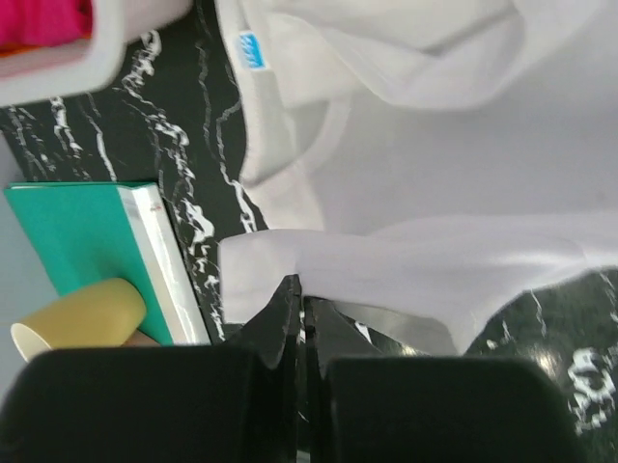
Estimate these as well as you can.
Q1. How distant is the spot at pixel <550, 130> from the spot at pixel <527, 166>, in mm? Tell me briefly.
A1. 21 millimetres

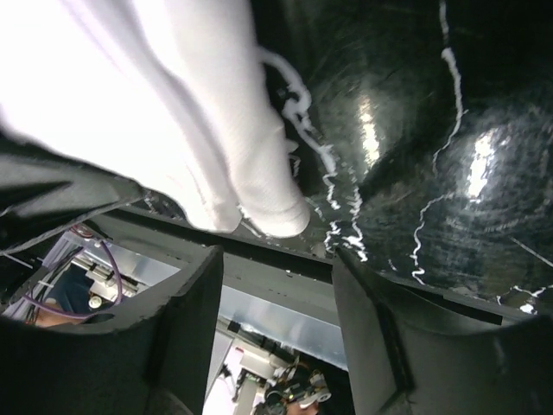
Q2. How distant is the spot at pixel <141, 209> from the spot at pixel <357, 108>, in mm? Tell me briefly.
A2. 243 millimetres

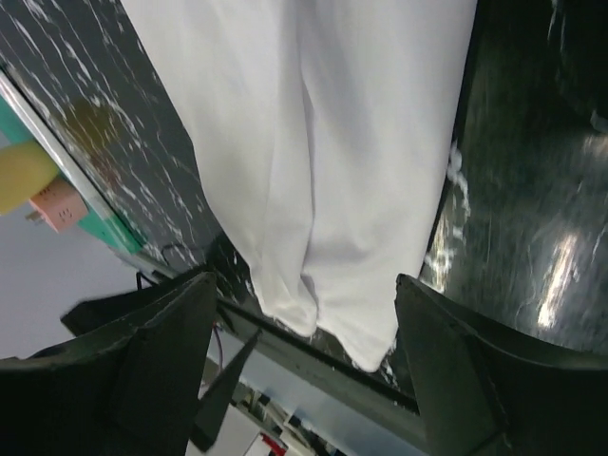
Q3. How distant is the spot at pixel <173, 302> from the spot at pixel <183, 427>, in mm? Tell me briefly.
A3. 38 millimetres

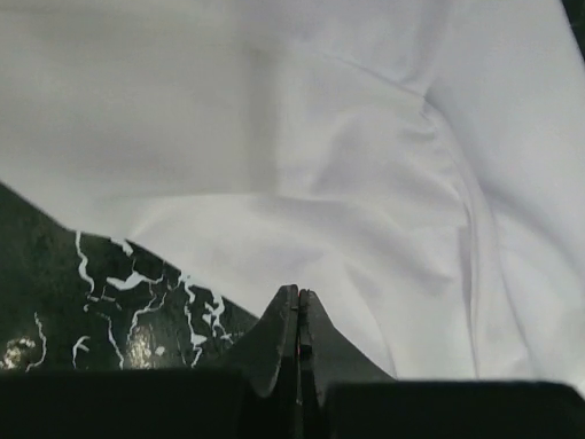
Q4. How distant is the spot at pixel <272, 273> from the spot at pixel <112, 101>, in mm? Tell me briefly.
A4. 101 millimetres

